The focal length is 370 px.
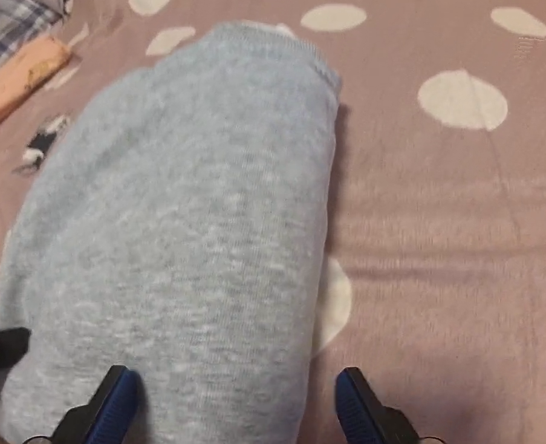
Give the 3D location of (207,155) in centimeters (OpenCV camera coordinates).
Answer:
(-2.5, -2.6, 14.2)

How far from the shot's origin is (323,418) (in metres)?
0.13

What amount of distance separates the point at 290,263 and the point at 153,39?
0.42 m

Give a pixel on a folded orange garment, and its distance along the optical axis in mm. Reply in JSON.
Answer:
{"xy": [17, 83], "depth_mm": 427}

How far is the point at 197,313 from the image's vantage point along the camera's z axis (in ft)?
0.36

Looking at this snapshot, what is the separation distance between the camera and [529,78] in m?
0.23

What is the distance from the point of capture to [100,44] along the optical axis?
48.8cm

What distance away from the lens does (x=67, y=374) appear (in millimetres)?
118

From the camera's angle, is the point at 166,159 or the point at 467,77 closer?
the point at 166,159

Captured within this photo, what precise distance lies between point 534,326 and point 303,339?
10.5 cm

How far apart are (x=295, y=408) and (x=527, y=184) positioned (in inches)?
6.73

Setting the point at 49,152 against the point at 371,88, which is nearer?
the point at 371,88

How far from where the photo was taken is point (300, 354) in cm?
11.5

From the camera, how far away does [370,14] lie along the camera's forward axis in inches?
13.26

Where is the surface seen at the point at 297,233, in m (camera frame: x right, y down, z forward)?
(0.009, 0.004, 0.135)

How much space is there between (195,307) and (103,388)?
38 mm

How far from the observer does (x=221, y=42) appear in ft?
0.60

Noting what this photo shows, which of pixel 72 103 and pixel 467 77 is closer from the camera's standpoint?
pixel 467 77
